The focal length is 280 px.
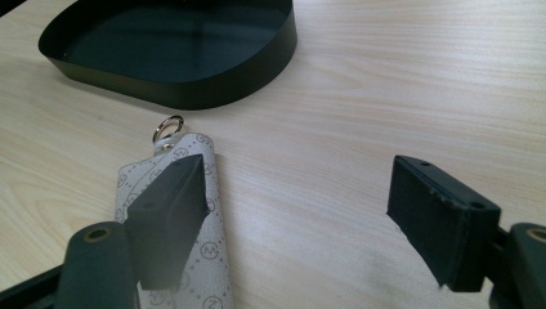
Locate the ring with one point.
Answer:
(168,128)

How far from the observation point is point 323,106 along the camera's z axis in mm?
199

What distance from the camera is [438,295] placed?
0.403 ft

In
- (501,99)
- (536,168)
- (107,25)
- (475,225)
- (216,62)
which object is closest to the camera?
(475,225)

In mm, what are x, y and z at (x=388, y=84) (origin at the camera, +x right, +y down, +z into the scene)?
(82, -50, 198)

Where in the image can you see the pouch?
(193, 256)

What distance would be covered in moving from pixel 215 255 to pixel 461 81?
189 millimetres

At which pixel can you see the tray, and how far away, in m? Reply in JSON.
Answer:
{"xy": [187, 90], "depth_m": 0.207}

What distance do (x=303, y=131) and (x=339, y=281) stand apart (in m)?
0.095

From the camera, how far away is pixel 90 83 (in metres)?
0.272

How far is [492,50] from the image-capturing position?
19.5 centimetres

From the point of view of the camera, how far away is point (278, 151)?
185 millimetres

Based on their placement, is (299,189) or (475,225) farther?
(299,189)

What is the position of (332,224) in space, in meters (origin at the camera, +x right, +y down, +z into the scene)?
(0.032, 0.038, 0.150)

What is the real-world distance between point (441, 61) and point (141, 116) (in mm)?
237

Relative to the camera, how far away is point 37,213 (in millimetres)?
199

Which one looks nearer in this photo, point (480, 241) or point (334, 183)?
point (480, 241)

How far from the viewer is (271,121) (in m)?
0.201

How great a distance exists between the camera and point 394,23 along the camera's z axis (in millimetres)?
235

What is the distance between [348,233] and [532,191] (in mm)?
93
